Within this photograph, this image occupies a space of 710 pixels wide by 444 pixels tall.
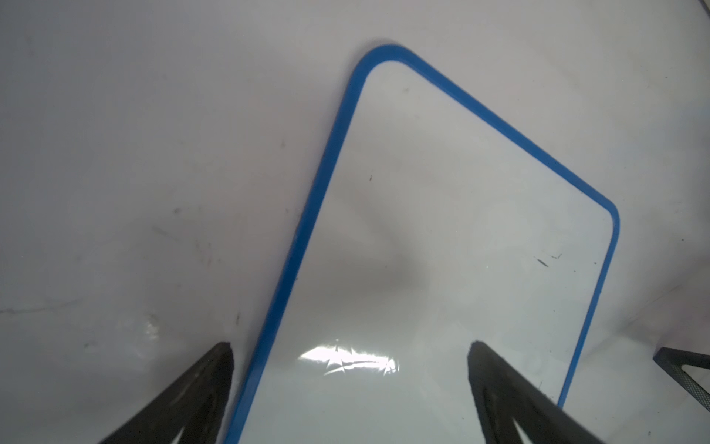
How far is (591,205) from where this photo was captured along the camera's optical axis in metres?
0.163

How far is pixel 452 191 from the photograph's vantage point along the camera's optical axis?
123 millimetres

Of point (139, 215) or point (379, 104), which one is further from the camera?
point (379, 104)

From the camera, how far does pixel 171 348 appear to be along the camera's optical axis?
0.295ft

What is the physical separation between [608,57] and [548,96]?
0.060 metres

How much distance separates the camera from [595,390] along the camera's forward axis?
193mm

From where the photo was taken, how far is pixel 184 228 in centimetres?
8.7

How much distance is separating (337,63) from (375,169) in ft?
0.136

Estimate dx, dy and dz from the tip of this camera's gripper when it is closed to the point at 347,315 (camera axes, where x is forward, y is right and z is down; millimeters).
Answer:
(17, -2, -9)

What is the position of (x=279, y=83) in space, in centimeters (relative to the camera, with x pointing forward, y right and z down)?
(9.2, -2.7, -4.6)

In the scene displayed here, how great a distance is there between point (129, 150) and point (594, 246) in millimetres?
257

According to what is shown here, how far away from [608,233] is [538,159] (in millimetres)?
90

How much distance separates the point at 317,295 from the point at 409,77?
3.81 inches

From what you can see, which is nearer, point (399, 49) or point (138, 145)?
point (138, 145)

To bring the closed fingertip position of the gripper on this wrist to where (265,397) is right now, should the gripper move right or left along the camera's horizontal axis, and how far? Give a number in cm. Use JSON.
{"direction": "left", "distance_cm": 3.6}

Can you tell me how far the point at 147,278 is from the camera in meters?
0.085

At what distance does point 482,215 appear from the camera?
0.429ft

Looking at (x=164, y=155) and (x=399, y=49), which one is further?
(x=399, y=49)

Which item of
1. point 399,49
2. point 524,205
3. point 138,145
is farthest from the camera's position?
point 524,205

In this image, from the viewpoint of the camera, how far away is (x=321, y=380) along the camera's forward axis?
0.112 m

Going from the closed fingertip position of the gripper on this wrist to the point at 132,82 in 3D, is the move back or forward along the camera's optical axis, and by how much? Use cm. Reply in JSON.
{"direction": "back", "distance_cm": 1.8}

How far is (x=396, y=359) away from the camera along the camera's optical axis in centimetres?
12.5

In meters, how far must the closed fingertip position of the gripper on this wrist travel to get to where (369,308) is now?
0.025

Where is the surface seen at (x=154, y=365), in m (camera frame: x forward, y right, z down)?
(0.089, -0.071, 0.050)

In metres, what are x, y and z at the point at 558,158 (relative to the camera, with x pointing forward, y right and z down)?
(0.147, 0.122, -0.033)

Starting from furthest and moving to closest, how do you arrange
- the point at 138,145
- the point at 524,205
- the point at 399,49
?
the point at 524,205, the point at 399,49, the point at 138,145

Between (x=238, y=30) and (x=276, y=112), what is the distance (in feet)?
0.088
